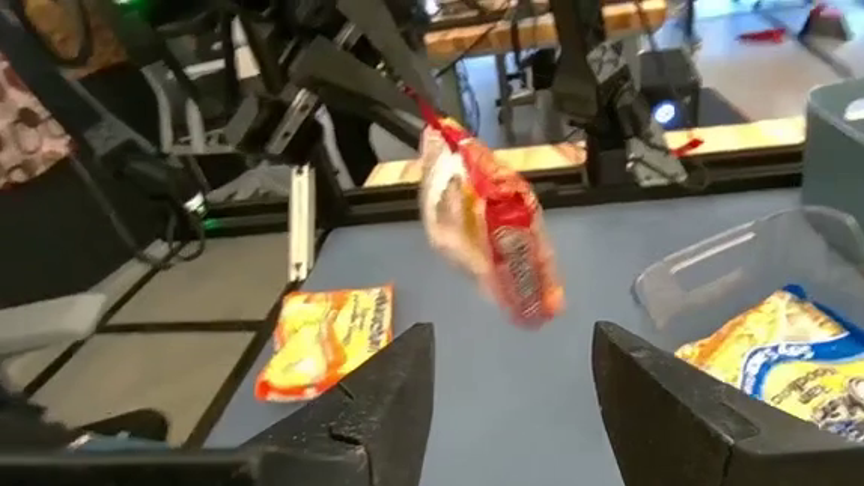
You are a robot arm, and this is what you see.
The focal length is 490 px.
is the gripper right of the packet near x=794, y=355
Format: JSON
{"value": false}
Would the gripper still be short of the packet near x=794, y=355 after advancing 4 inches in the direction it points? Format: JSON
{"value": true}
